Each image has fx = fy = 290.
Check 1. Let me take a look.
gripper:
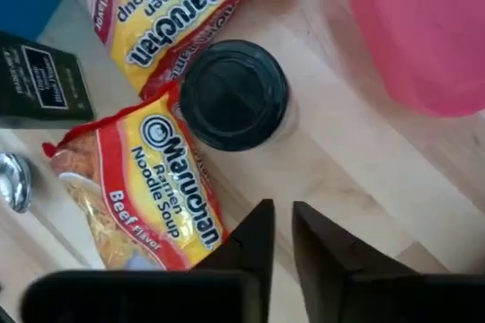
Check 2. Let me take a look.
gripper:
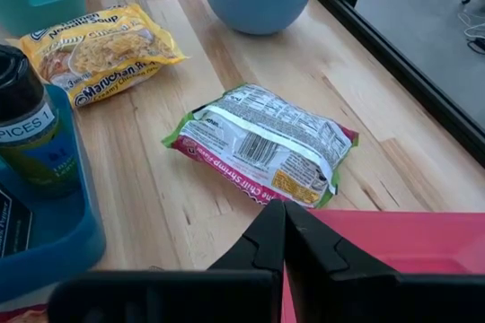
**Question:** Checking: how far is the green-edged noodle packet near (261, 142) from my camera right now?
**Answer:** 242 millimeters.

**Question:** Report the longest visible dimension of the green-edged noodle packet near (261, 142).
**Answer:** 141 millimeters.

